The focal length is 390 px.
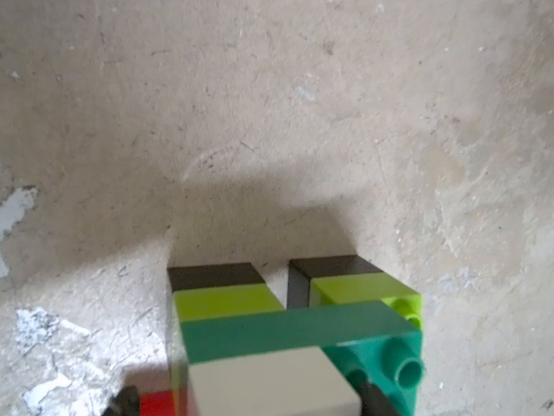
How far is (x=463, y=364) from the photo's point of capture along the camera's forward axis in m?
0.203

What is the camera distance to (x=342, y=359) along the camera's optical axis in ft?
0.325

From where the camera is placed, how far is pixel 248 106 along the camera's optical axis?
139mm

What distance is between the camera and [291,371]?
0.087 meters

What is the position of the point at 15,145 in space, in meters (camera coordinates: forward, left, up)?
(0.115, 0.082, 0.018)

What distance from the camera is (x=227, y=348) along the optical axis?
93 millimetres

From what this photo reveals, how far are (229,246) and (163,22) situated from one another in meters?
0.077

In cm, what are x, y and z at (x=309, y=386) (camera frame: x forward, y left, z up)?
(8.4, -0.6, -3.5)

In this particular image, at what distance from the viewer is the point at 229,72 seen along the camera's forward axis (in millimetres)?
134

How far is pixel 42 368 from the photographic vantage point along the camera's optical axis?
131 millimetres

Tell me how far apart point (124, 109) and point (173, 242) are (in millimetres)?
46

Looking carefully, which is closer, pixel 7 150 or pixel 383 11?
pixel 7 150

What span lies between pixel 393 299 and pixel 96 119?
0.109 metres

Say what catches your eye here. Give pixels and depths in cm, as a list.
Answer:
- white brick [272, 407]: 7.7 cm

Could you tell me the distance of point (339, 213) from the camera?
0.161m

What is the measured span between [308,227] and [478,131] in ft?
0.292

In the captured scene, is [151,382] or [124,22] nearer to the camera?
[124,22]
